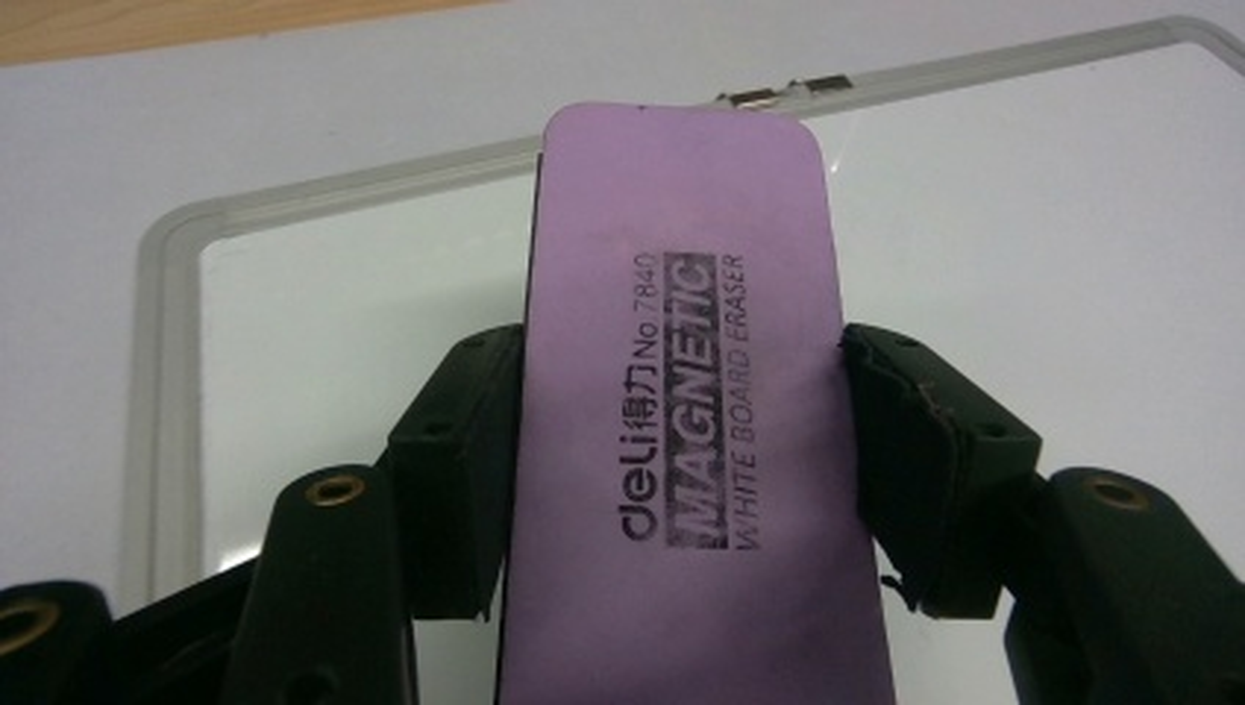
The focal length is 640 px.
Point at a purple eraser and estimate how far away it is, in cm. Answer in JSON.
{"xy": [694, 597], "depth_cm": 7.7}
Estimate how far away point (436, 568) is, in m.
0.07
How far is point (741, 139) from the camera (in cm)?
10.3
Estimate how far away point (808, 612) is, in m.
0.08
